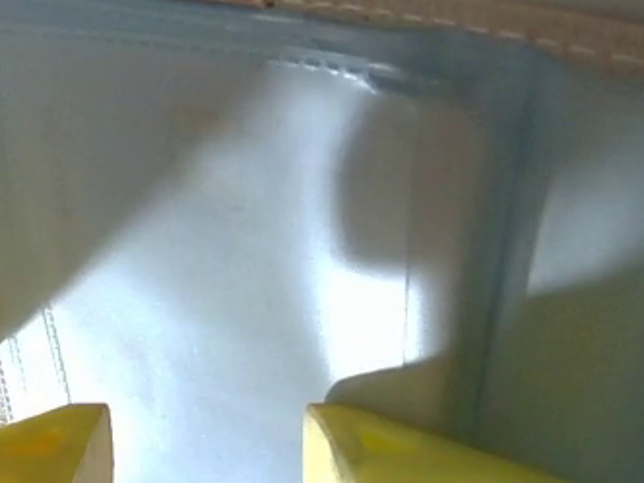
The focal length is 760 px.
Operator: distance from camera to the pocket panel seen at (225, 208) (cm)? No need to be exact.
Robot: 8
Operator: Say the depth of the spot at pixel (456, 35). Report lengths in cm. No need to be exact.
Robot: 7
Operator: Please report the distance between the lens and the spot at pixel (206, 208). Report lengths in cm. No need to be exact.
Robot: 9
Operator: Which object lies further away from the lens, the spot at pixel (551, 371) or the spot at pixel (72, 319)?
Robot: spot at pixel (72, 319)
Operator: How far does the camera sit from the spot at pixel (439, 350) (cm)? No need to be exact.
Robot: 8
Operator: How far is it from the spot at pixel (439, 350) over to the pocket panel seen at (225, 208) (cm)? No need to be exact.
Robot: 3
